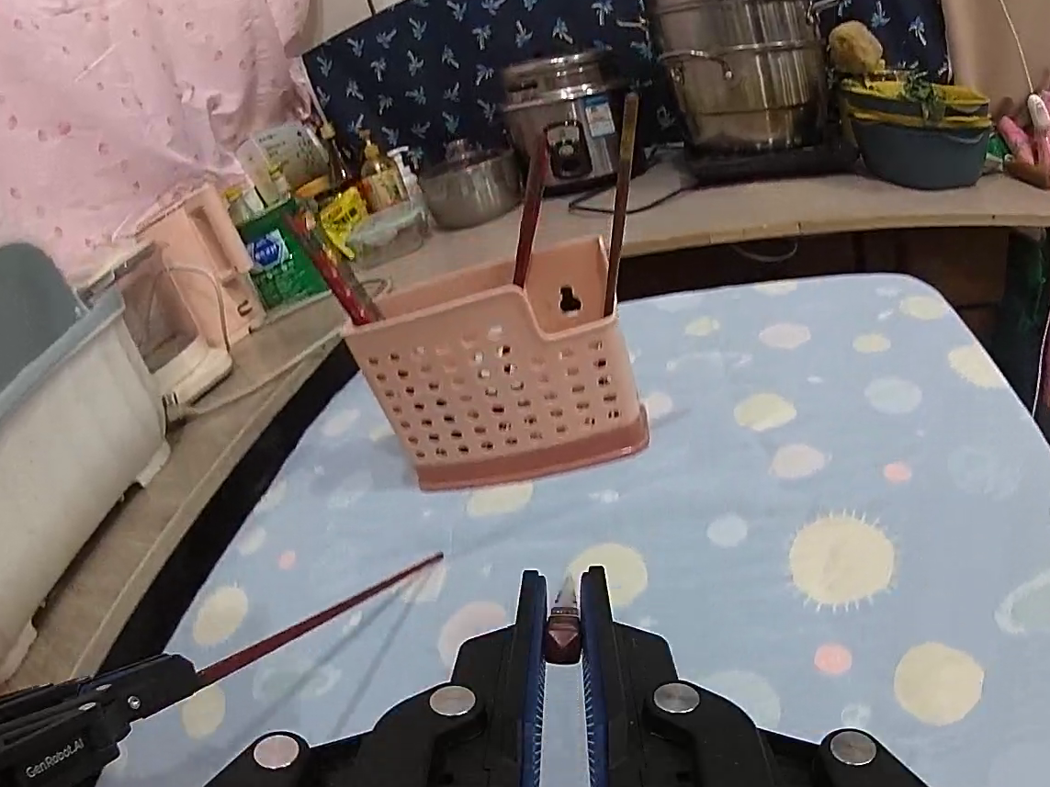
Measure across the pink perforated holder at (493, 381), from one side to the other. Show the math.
Physical span ≈ 16.0 cm
Edge pixels: (468, 269), (522, 479)
Span in pixels = √((522 - 468)² + (479 - 269)²) = 217 px
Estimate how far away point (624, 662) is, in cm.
8.9
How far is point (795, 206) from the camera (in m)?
0.670
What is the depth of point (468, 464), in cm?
42.5
